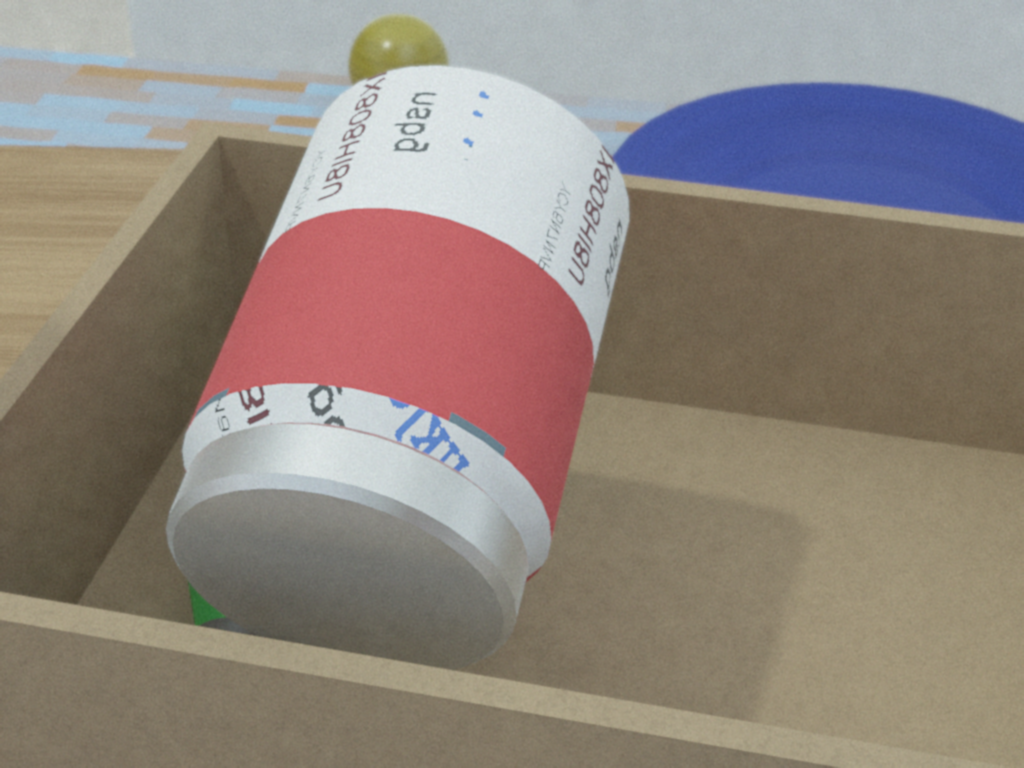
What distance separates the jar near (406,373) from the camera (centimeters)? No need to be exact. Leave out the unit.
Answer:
29
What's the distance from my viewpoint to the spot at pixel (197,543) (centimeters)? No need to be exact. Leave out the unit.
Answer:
31
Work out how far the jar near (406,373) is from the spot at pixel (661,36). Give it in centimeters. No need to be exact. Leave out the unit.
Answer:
64
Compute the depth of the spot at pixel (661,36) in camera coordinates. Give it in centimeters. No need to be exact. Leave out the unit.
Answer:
90
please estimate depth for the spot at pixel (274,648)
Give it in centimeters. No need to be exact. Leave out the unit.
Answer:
30
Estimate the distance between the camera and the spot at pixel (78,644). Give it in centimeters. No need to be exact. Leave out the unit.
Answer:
30
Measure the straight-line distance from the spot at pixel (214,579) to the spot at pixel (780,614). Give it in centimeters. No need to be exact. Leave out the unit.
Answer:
16
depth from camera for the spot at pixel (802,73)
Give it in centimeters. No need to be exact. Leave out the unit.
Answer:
90
